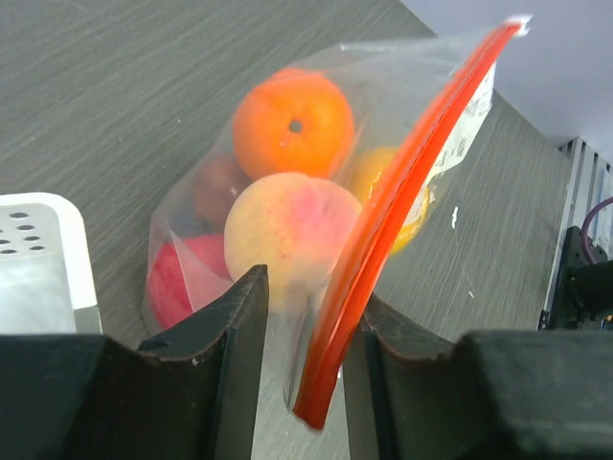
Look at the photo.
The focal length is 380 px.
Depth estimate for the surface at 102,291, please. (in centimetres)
26.4 centimetres
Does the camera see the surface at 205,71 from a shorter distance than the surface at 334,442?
no
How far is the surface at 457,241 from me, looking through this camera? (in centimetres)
42.7 centimetres
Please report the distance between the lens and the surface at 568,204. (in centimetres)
55.3 centimetres
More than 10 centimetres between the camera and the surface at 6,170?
yes
